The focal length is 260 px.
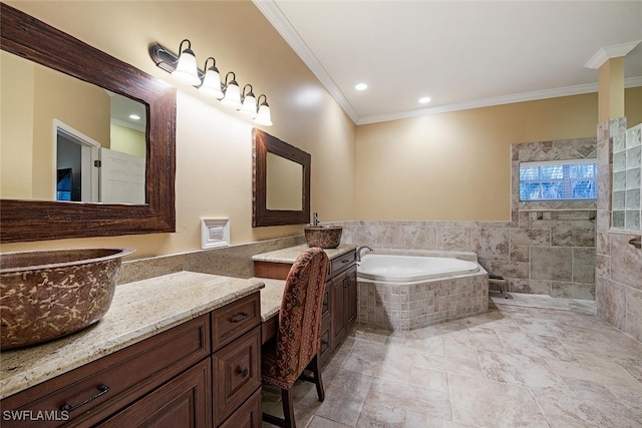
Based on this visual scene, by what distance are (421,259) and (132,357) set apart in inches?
141

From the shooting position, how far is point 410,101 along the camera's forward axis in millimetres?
3824

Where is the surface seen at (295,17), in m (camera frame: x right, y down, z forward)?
(-0.22, -1.67, 2.20)

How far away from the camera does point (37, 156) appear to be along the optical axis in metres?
0.86

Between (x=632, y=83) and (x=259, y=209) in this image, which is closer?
(x=259, y=209)

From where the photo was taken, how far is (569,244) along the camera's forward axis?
133 inches

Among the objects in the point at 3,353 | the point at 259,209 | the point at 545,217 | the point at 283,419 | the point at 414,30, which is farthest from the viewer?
the point at 545,217

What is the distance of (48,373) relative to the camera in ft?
1.58

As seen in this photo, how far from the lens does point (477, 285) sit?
2.97 m

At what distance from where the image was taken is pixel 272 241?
210 cm

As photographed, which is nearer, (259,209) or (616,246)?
(259,209)

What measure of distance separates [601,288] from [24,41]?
4.59 meters

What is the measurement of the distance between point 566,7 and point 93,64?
3.28m

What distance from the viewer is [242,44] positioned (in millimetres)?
1814

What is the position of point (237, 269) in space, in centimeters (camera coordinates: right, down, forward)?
(-56, 37, 172)

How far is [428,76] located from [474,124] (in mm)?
1248

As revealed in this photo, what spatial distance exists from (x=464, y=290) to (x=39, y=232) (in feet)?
11.0

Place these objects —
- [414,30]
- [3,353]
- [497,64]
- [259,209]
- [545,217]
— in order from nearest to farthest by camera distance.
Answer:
[3,353], [259,209], [414,30], [497,64], [545,217]

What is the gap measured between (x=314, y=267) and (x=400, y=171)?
336cm

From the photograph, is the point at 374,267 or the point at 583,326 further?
the point at 374,267

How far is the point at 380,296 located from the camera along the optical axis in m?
2.67

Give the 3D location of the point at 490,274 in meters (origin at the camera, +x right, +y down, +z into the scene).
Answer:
(2.41, 0.86, 3.70)

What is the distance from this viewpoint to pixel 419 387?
1.75 m
